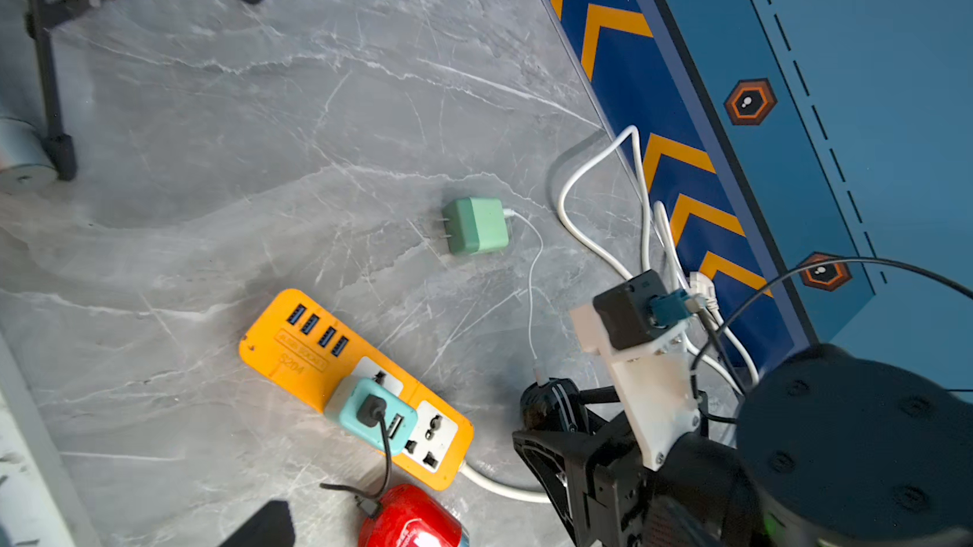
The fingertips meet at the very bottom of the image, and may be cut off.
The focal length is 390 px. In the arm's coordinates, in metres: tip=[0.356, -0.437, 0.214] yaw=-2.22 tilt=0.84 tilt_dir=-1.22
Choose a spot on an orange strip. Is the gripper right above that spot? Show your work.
Orange strip: at (301, 344)
Going straight down, the gripper lands at: (320, 437)
Gap right in the image ≈ -0.021 m
Gap up in the image ≈ 0.053 m
Image right, in the arm's axes = (cos(yaw), sin(yaw)) = (cos(-2.22), sin(-2.22)) = (-0.605, -0.797)
Image up, in the arm's axes = (-sin(yaw), cos(yaw)) = (0.797, -0.605)
Move = gap right × image right + gap up × image up = -0.021 × (-0.605, -0.797) + 0.053 × (0.797, -0.605) = (0.055, -0.015) m
Target = tip + move = (0.356, -0.437) + (0.055, -0.015) = (0.411, -0.452) m
Length of the move = √(0.055² + (-0.015)²) = 0.057 m
Lined up (within 0.02 m)? 0.057 ≥ 0.02, so no
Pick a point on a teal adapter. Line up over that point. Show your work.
Teal adapter: at (371, 419)
Going straight down, the gripper lands at: (320, 437)
Gap right in the image ≈ 0.005 m
Gap up in the image ≈ 0.016 m
Image right, in the arm's axes = (cos(yaw), sin(yaw)) = (cos(-2.22), sin(-2.22)) = (-0.605, -0.797)
Image up, in the arm's axes = (-sin(yaw), cos(yaw)) = (0.797, -0.605)
Move = gap right × image right + gap up × image up = 0.005 × (-0.605, -0.797) + 0.016 × (0.797, -0.605) = (0.010, -0.014) m
Target = tip + move = (0.356, -0.437) + (0.010, -0.014) = (0.366, -0.451) m
Length of the move = √(0.010² + (-0.014)²) = 0.017 m
Already lined up (within 0.02 m)? 0.017 < 0.02, so yes
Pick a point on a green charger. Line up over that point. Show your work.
Green charger: at (475, 226)
Going straight down, the gripper lands at: (320, 437)
Gap right in the image ≈ 0.102 m
Gap up in the image ≈ 0.150 m
Image right, in the arm's axes = (cos(yaw), sin(yaw)) = (cos(-2.22), sin(-2.22)) = (-0.605, -0.797)
Image up, in the arm's axes = (-sin(yaw), cos(yaw)) = (0.797, -0.605)
Move = gap right × image right + gap up × image up = 0.102 × (-0.605, -0.797) + 0.150 × (0.797, -0.605) = (0.058, -0.172) m
Target = tip + move = (0.356, -0.437) + (0.058, -0.172) = (0.414, -0.609) m
Length of the move = √(0.058² + (-0.172)²) = 0.182 m
Already lined up (within 0.02 m)? 0.182 ≥ 0.02, so no
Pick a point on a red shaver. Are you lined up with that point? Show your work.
Red shaver: at (410, 546)
Going straight down, the gripper lands at: (320, 437)
Gap right in the image ≈ 0.052 m
Gap up in the image ≈ -0.062 m
Image right, in the arm's axes = (cos(yaw), sin(yaw)) = (cos(-2.22), sin(-2.22)) = (-0.605, -0.797)
Image up, in the arm's axes = (-sin(yaw), cos(yaw)) = (0.797, -0.605)
Move = gap right × image right + gap up × image up = 0.052 × (-0.605, -0.797) + (-0.062) × (0.797, -0.605) = (-0.081, -0.004) m
Target = tip + move = (0.356, -0.437) + (-0.081, -0.004) = (0.275, -0.441) m
Length of the move = √((-0.081)² + (-0.004)²) = 0.081 m
Lined up (within 0.02 m)? 0.081 ≥ 0.02, so no
